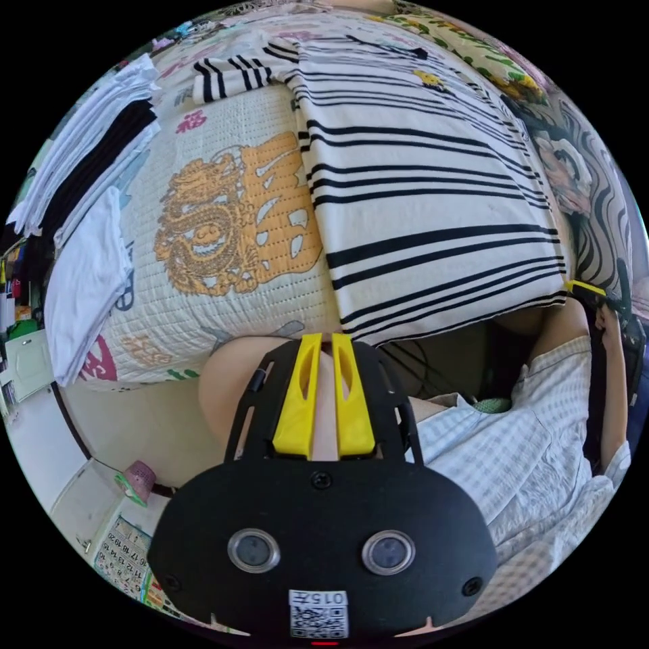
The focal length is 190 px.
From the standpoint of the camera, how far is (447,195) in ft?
0.465

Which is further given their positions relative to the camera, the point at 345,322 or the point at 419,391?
the point at 419,391

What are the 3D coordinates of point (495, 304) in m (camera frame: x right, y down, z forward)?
(0.231, -0.035, 0.196)

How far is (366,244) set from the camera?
0.147 metres

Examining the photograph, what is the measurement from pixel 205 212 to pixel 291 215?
79mm

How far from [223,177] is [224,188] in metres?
0.013

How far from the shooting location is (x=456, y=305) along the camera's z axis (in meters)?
0.189

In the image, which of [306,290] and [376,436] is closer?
[376,436]

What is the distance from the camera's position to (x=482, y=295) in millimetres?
186

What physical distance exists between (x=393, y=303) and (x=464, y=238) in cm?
11.0

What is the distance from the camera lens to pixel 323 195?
0.129 metres

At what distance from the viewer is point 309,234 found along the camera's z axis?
0.143m

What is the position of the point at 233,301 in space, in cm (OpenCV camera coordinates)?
(-8.1, -2.5, 15.2)

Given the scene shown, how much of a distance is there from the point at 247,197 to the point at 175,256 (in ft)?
0.272

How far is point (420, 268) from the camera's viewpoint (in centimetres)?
16.0

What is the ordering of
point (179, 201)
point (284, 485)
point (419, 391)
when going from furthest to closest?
point (419, 391), point (179, 201), point (284, 485)

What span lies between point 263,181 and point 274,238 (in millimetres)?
57

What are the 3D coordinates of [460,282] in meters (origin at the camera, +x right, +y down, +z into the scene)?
(0.146, -0.053, 0.173)

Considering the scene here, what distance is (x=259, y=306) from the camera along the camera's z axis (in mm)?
159

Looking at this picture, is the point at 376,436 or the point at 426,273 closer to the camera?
the point at 376,436

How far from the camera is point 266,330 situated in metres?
0.179

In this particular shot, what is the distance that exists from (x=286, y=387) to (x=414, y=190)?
0.197m

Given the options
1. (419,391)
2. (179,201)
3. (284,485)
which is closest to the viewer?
(284,485)
